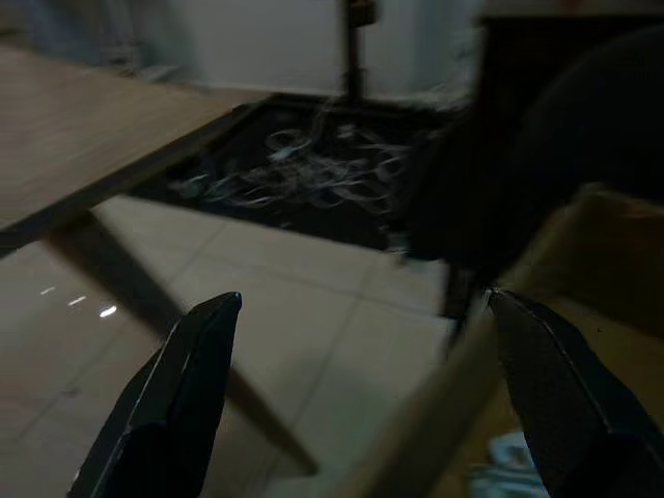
Of the point at (240, 463) and the point at (100, 193), the one with the larger depth is the point at (240, 463).
In this photo, of the point at (510, 375) and the point at (117, 167), the more distant one is the point at (117, 167).
Ranking the point at (117, 431) and the point at (398, 261) by depth, the farther comes out as the point at (398, 261).
As the crow flies, the point at (117, 167) to the point at (398, 261) is 94.8 cm.
The distance between the camera and the point at (646, 432) comes out to 6.6 cm.
